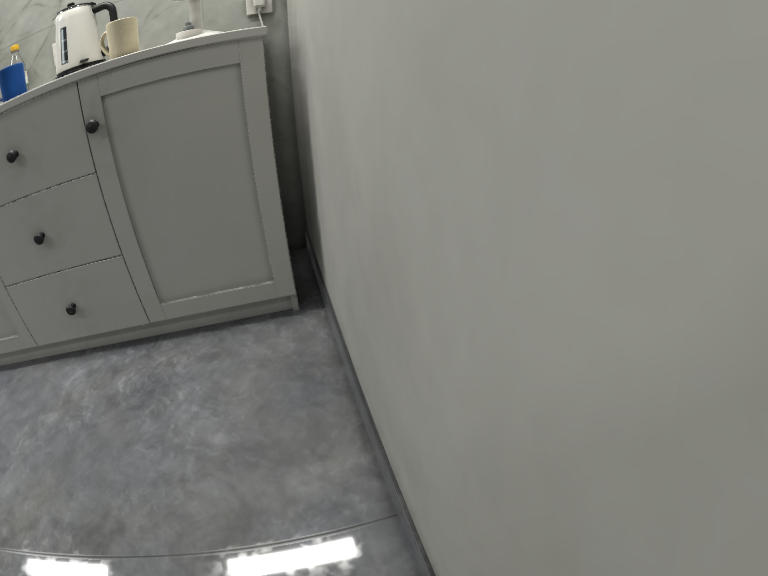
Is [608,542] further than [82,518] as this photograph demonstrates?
No

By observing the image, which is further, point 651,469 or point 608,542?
point 608,542

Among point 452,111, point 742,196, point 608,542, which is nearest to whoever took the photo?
point 742,196

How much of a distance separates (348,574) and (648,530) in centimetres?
60.7

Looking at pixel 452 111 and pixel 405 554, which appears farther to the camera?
pixel 405 554

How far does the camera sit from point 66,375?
882 millimetres

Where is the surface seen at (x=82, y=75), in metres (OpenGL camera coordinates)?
(-0.682, 0.481, -0.579)

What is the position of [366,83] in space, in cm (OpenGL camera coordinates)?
(-1.7, 20.4, -34.5)

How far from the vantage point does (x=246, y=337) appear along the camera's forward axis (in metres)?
1.05

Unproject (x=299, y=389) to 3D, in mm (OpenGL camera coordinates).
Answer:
(-205, -246, -891)

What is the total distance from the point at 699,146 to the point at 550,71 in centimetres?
6.8

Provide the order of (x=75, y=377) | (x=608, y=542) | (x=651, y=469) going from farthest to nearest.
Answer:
1. (x=75, y=377)
2. (x=608, y=542)
3. (x=651, y=469)

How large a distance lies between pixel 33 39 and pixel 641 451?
5.427 feet

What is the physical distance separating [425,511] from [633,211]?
0.47 metres

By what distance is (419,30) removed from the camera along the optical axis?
21.0cm

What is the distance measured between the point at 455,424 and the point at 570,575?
0.15 m

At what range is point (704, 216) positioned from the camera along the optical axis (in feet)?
0.25

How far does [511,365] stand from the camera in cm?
19.4

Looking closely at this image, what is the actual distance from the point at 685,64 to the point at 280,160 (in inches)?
52.45

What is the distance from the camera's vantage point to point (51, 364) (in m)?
0.91

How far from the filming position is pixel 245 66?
72.4cm

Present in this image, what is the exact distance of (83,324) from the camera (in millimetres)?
909

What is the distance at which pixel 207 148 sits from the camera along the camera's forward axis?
2.642 ft
